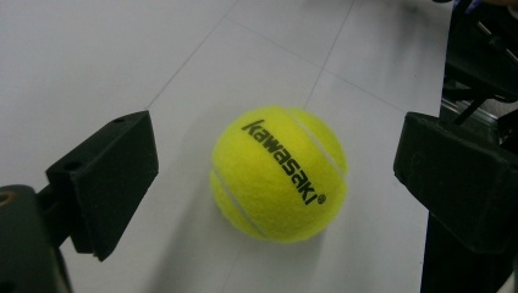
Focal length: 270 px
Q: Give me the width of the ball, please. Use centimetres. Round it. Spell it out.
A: six centimetres
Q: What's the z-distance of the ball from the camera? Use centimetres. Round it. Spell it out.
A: ten centimetres
